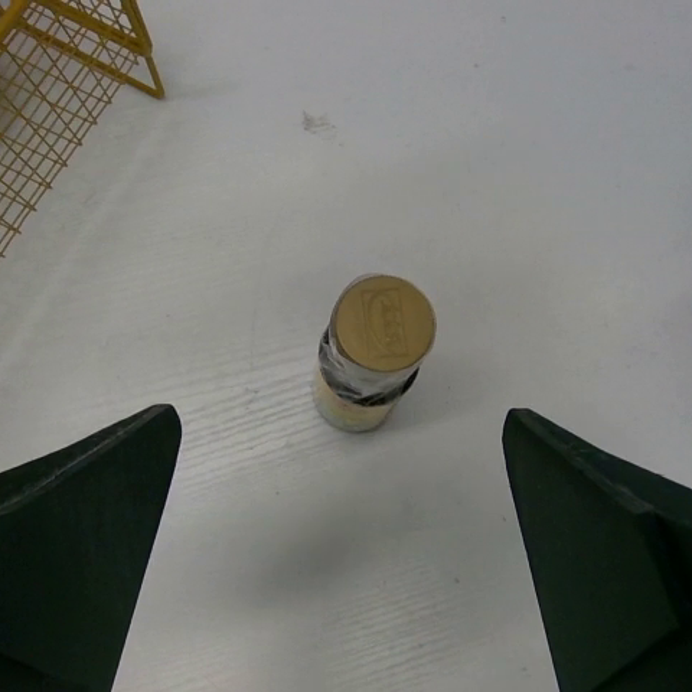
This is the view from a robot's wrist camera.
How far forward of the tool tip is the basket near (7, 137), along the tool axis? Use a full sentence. The along-axis distance from the fingertips to the basket works out to 20.8 cm.
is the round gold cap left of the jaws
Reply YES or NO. NO
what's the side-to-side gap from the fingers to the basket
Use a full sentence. The left/right displacement of the basket relative to the tool tip is 19.3 cm left.
